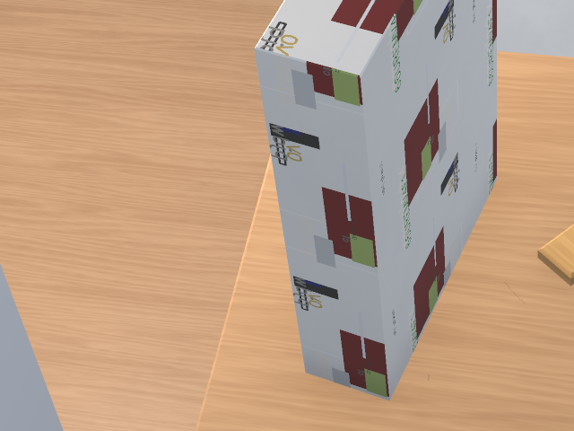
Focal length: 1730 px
**Question:** Find out if the surface at (480, 191) is farther than 30 inches from the camera
Answer in JSON.
**Answer:** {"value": true}

**Question:** Find out if the surface at (412, 308) is farther than 27 inches from the camera
Answer in JSON.
**Answer:** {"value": true}

**Question:** Find out if the box at (377, 168) is farther than 20 inches from the camera
Answer in JSON.
**Answer:** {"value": true}

**Question:** Find out if the surface at (478, 145) is farther than 20 inches from the camera
Answer in JSON.
**Answer:** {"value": true}

**Question:** Find out if the surface at (224, 267) is farther than 130 inches from the camera
Answer in JSON.
**Answer:** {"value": false}

**Question:** Find out if the surface at (372, 213) is farther than 21 inches from the camera
Answer in JSON.
**Answer:** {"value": true}

**Question:** how far away is the surface at (328, 395) from the camera in this shot
(Unit: inches) Answer in JSON.
**Answer:** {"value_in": 41}

**Question:** Give the depth of the surface at (75, 83) relative to the camera. (Unit: inches) Answer in JSON.
**Answer:** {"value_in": 91}

